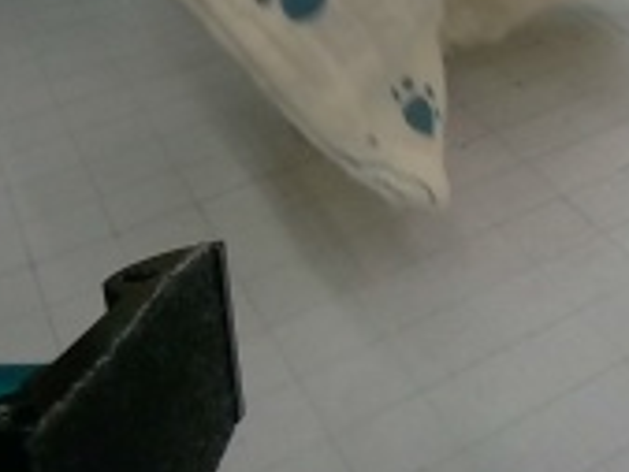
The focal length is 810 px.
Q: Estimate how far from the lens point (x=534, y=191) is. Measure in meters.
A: 0.238 m
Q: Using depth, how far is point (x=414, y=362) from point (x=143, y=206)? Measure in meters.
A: 0.106 m
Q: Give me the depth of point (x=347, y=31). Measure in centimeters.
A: 19.0 cm
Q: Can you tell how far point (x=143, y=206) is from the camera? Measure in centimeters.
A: 26.1 cm
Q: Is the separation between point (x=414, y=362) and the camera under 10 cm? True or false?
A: False
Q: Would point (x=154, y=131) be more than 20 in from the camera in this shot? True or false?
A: False
